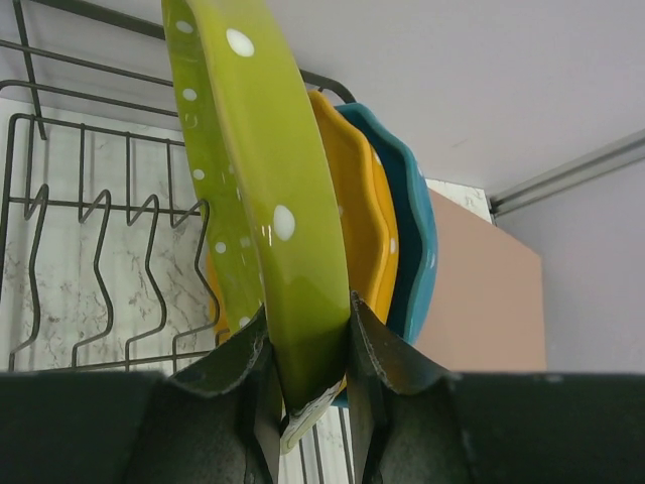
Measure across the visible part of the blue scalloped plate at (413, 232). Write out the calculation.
Physical size ≈ 11.8 cm
Edge pixels: (374, 115), (424, 322)
Size in the image = sqrt((424 - 374)^2 + (322 - 115)^2) = 213 px
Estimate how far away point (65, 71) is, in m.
0.255
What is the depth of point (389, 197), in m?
0.190
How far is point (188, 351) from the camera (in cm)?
30.0
